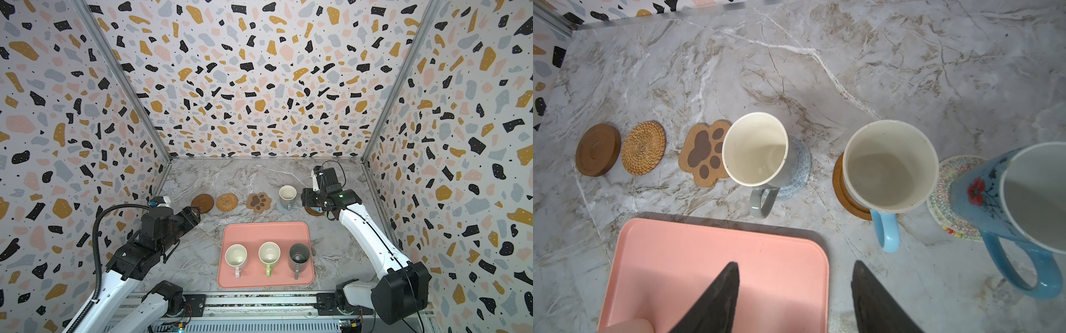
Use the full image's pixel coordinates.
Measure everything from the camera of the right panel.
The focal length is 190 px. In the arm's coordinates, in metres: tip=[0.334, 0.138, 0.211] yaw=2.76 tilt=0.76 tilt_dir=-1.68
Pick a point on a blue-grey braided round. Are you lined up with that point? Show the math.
Blue-grey braided round: pixel (800, 173)
Going straight down, the gripper lands at: (825, 236)
Gap right in the image ≈ -0.036 m
Gap up in the image ≈ 0.087 m
Image right, in the arm's axes = (cos(yaw), sin(yaw)) = (cos(2.76), sin(2.76)) = (-0.928, 0.372)
Image up, in the arm's axes = (-sin(yaw), cos(yaw)) = (-0.372, -0.928)
Move = gap right * image right + gap up * image up = -0.036 * (-0.928, 0.372) + 0.087 * (-0.372, -0.928) = (0.001, -0.094) m
New position = tip + move = (0.334, 0.138) + (0.001, -0.094) = (0.335, 0.044) m
Distance to move = sqrt(0.001^2 + (-0.094)^2) = 0.094 m
Lined up (within 0.02 m)? 0.094 >= 0.02, so no
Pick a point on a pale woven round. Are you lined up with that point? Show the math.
Pale woven round: pixel (945, 184)
Going straight down, the gripper lands at: (825, 236)
Gap right in the image ≈ 0.164 m
Gap up in the image ≈ 0.062 m
Image right, in the arm's axes = (cos(yaw), sin(yaw)) = (cos(2.76), sin(2.76)) = (-0.928, 0.372)
Image up, in the arm's axes = (-sin(yaw), cos(yaw)) = (-0.372, -0.928)
Move = gap right * image right + gap up * image up = 0.164 * (-0.928, 0.372) + 0.062 * (-0.372, -0.928) = (-0.175, 0.003) m
New position = tip + move = (0.334, 0.138) + (-0.175, 0.003) = (0.159, 0.141) m
Distance to move = sqrt((-0.175)^2 + 0.003^2) = 0.175 m
Lined up (within 0.02 m)? 0.175 >= 0.02, so no
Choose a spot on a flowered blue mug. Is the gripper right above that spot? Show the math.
Flowered blue mug: pixel (982, 196)
Going straight down, the gripper lands at: (825, 236)
Gap right in the image ≈ 0.151 m
Gap up in the image ≈ 0.041 m
Image right, in the arm's axes = (cos(yaw), sin(yaw)) = (cos(2.76), sin(2.76)) = (-0.928, 0.372)
Image up, in the arm's axes = (-sin(yaw), cos(yaw)) = (-0.372, -0.928)
Move = gap right * image right + gap up * image up = 0.151 * (-0.928, 0.372) + 0.041 * (-0.372, -0.928) = (-0.155, 0.018) m
New position = tip + move = (0.334, 0.138) + (-0.155, 0.018) = (0.179, 0.156) m
Distance to move = sqrt((-0.155)^2 + 0.018^2) = 0.156 m
Lined up (within 0.02 m)? 0.156 >= 0.02, so no
